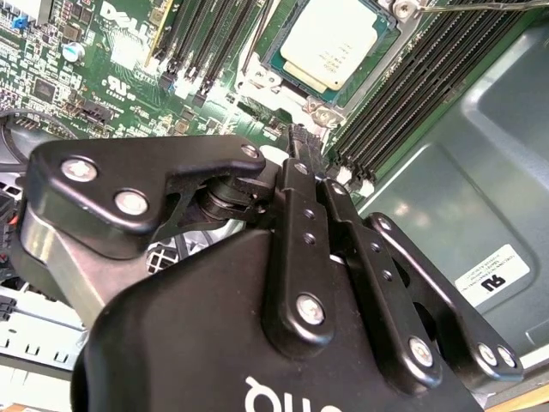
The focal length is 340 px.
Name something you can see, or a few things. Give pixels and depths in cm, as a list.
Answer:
- cpu (335, 39): 18.6 cm
- socket (388, 32): 18.7 cm

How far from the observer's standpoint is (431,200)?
203 millimetres

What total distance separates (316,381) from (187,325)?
2.6 centimetres

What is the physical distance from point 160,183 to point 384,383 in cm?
6.7

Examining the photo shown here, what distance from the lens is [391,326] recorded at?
75 mm

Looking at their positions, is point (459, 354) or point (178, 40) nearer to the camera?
point (459, 354)

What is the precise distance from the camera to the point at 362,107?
217mm

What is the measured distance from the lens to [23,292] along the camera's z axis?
0.692 ft

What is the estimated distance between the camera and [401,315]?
0.261 feet

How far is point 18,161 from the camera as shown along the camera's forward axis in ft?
0.737

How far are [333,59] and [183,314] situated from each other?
0.570 ft

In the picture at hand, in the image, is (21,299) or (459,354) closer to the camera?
(459,354)

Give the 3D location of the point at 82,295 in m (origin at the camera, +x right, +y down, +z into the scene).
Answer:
(-0.039, 0.019, 0.069)

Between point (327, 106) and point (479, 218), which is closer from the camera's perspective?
point (479, 218)

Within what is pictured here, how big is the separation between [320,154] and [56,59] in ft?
0.548

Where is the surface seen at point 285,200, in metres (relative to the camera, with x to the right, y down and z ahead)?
(0.004, -0.001, 0.104)

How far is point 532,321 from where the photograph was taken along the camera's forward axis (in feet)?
0.442

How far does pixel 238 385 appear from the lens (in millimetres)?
56
